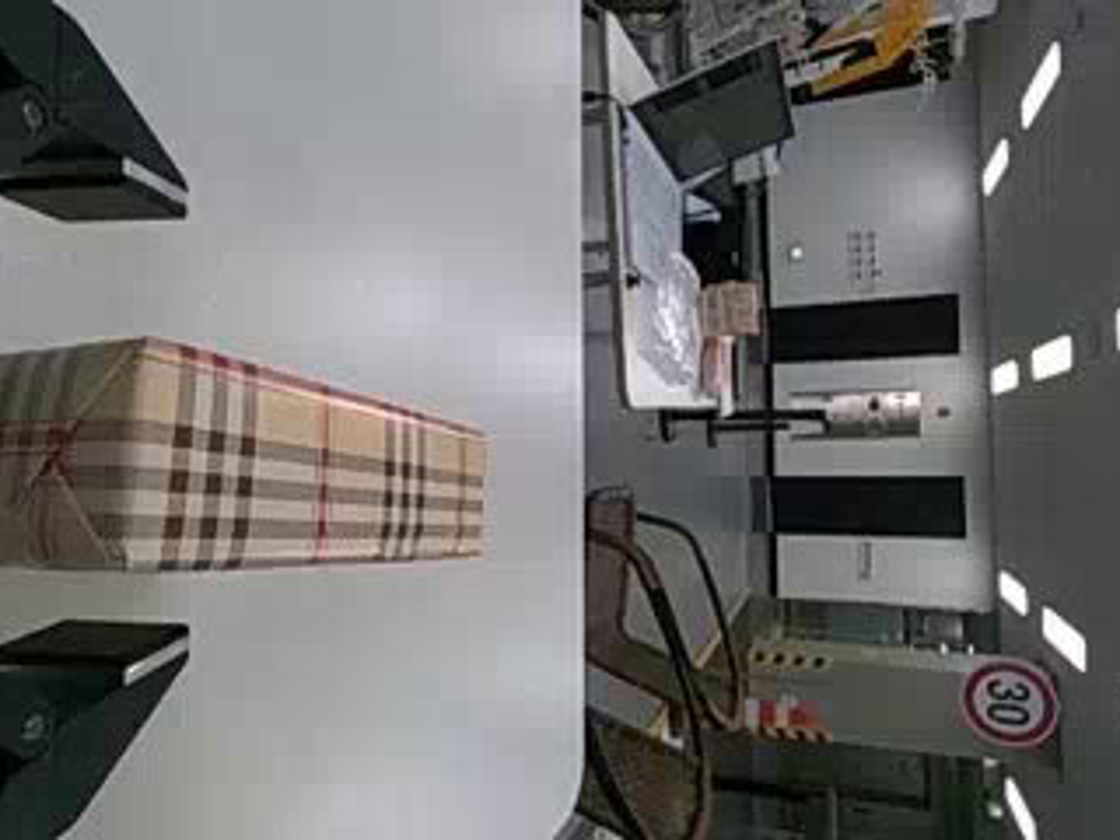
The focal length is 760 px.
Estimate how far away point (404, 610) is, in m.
0.360
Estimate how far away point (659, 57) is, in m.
4.288
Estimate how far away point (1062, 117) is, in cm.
601.7
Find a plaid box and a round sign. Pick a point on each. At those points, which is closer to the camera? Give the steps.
Plaid box: pixel (120, 456), depth ~ 10.1 cm
Round sign: pixel (1013, 708), depth ~ 399.6 cm
Depths: 10.1 < 399.6
Closer to the camera: plaid box
